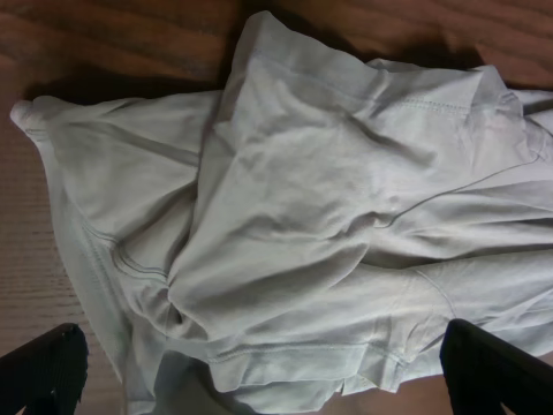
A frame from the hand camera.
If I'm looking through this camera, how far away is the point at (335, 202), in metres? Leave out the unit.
0.197
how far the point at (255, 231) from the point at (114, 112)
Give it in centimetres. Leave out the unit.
8.7
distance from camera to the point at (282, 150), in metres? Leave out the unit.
0.179
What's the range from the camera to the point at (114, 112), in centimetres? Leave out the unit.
16.9
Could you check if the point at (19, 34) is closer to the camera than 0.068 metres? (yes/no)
No.
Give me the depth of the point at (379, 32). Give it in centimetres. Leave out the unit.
19.9
